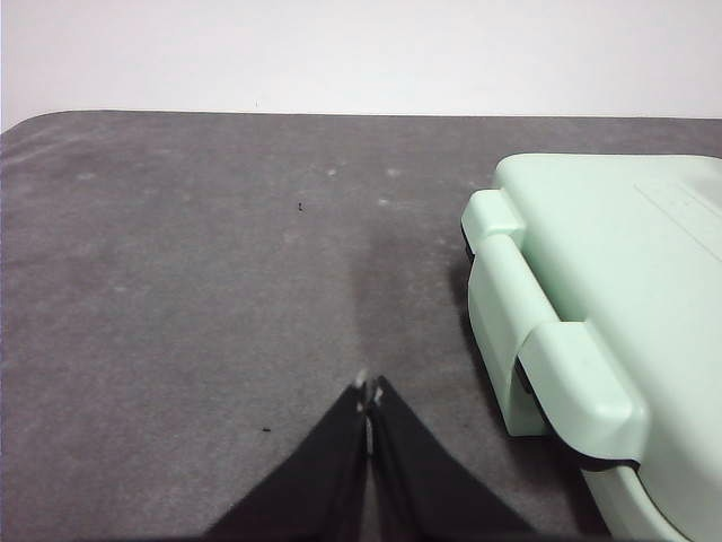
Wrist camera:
Q: Please tell me the depth of the spot at (x=216, y=510) as seen from the camera. (in centimetres) A rough figure will do. Digits only.
A: 22
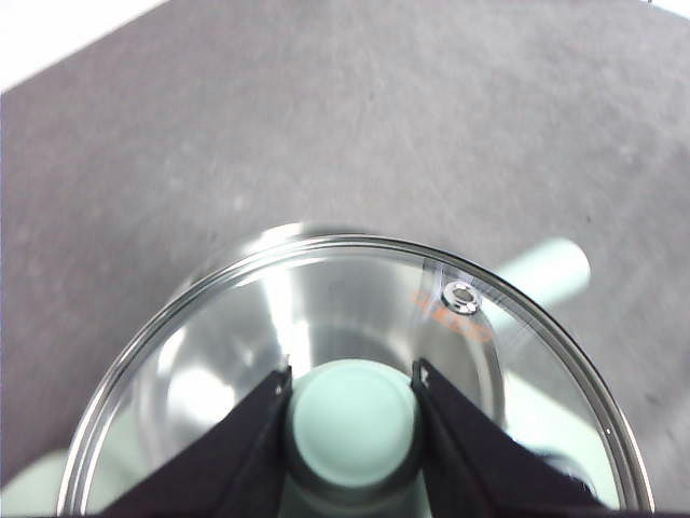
Q: Please tell me the depth of the spot at (x=486, y=119) as seen from the camera. (in centimetres) A rough figure will do. Digits only.
A: 50
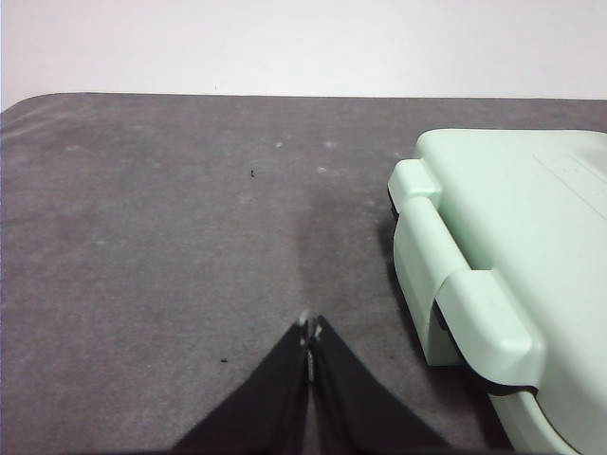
Q: Please tell me the depth of the spot at (x=144, y=90) as seen from the camera. (in centimetres) A rough figure will do. Digits only.
A: 66
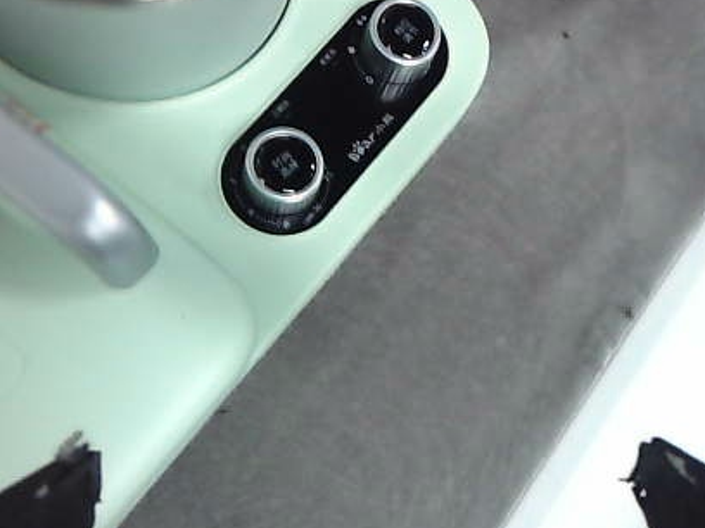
Q: Please tell me the depth of the spot at (x=384, y=323) as seen from the camera. (in centimetres) A rough figure will do. Digits only.
A: 39
